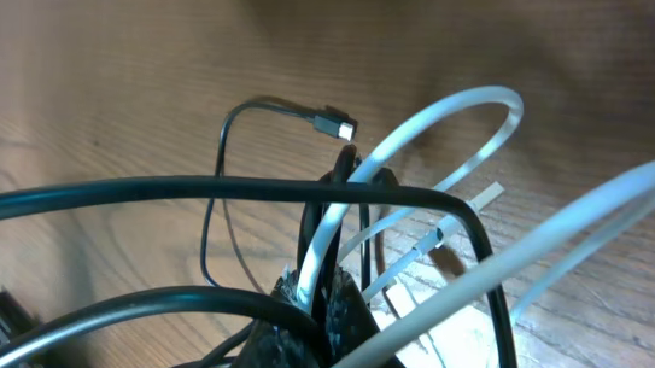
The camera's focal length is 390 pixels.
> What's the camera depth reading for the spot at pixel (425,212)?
183 mm.
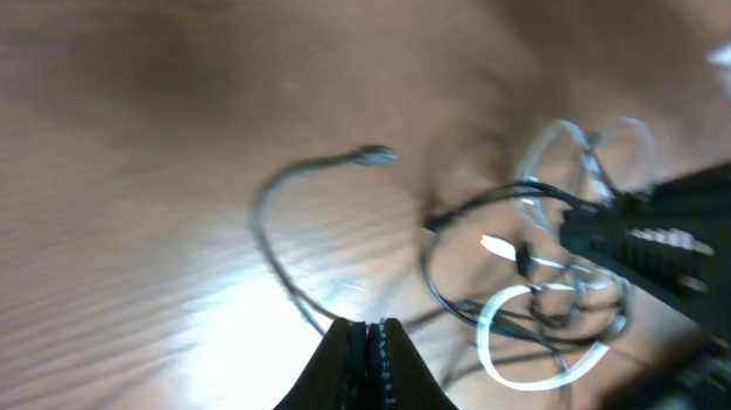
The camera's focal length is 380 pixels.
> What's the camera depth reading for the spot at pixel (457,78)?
263 mm.
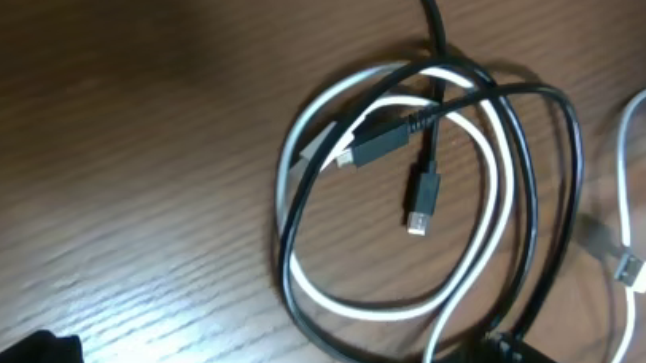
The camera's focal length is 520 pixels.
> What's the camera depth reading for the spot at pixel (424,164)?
198 mm.
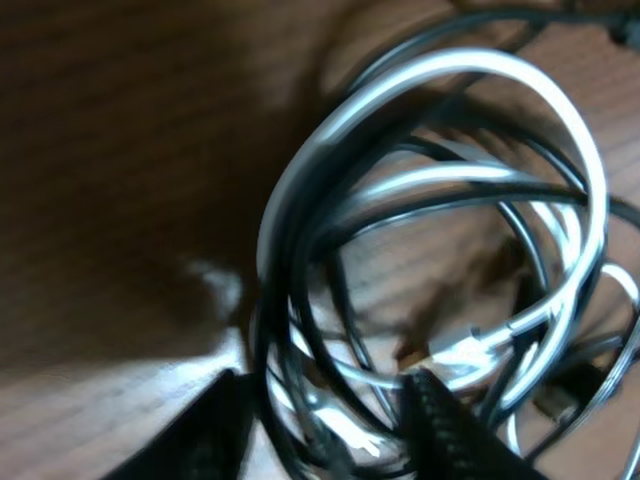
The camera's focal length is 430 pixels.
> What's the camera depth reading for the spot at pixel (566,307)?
115 mm.
